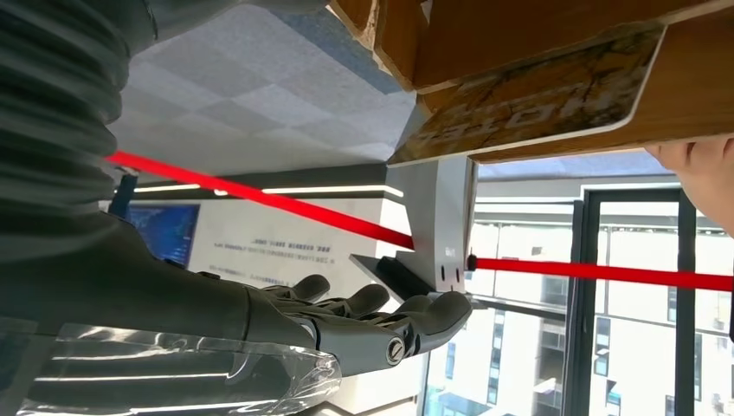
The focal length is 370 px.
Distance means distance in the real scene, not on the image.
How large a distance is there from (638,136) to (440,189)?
3.695 feet

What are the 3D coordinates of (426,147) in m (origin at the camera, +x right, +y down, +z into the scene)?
(0.015, -0.016, 0.091)

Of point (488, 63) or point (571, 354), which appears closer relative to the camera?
point (488, 63)

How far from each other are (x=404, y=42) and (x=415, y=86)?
0.054ft

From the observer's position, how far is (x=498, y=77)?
11.2 cm

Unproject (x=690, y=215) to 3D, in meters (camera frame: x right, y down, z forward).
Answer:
(2.161, 0.017, 2.459)

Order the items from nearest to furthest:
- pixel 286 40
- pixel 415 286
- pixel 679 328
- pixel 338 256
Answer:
1. pixel 415 286
2. pixel 286 40
3. pixel 679 328
4. pixel 338 256

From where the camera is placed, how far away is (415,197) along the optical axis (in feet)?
4.083

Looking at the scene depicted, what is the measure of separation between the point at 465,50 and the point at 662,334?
3211 mm

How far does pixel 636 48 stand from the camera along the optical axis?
80 millimetres

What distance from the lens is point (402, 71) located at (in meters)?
0.132

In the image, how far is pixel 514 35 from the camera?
109 millimetres

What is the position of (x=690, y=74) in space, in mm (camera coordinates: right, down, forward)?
(87, -37, 99)

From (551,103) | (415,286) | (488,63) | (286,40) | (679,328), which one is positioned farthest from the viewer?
(679,328)

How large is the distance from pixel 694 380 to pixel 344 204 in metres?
2.808

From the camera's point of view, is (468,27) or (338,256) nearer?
(468,27)

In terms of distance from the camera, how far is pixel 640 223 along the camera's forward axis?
2617mm

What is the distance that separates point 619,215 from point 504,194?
2.696 ft

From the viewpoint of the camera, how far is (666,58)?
0.104 m

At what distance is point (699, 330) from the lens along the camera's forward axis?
2445 millimetres

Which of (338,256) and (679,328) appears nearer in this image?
(679,328)

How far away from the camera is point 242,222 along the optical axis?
4400mm

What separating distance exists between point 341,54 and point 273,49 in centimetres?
32.8
